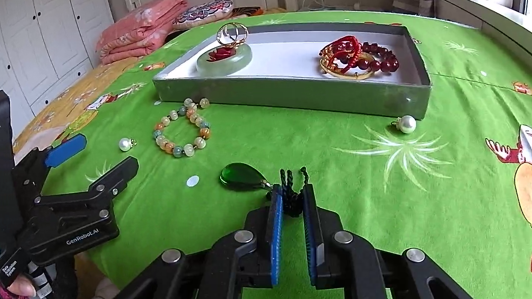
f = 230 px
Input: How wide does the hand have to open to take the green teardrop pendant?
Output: 1.8 cm
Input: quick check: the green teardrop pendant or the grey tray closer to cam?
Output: the green teardrop pendant
